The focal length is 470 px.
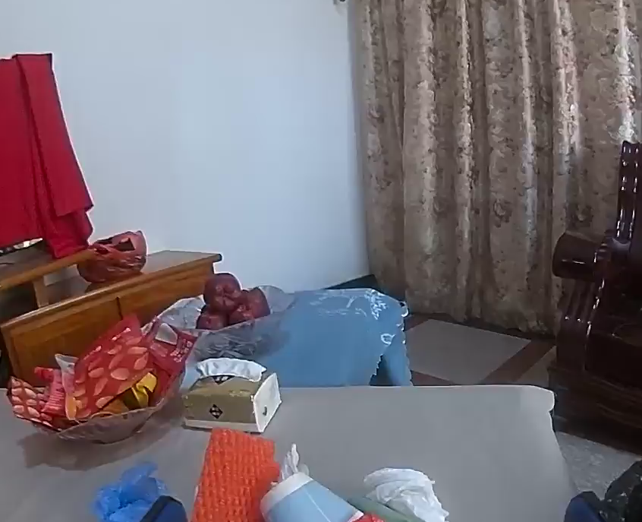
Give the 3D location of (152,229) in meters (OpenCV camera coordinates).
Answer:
(-0.736, -0.160, 1.949)

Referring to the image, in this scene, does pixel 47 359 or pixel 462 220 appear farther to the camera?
pixel 462 220

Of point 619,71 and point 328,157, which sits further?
point 328,157

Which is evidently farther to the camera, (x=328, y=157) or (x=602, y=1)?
(x=328, y=157)

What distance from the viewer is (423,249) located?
2.473 metres

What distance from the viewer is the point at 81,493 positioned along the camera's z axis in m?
0.472

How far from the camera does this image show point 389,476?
0.398m

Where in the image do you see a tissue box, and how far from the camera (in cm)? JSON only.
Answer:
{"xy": [233, 397], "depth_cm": 58.1}

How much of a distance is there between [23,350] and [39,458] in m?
0.780

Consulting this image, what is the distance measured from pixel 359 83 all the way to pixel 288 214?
0.954m

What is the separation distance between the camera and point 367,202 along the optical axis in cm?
283.5

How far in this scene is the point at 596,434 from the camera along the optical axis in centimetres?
120.9

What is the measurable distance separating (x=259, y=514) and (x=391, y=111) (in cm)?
252.2

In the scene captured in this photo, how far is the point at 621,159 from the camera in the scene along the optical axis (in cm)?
152.4

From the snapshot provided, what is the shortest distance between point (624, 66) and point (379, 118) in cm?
139.6

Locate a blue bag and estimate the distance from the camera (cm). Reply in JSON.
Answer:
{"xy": [127, 500], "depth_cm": 40.3}

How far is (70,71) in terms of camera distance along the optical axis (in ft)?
5.258

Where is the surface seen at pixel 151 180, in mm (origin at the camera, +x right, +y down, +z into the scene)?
(-738, -375, 1930)

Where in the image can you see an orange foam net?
(229, 511)

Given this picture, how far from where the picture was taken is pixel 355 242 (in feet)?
9.426
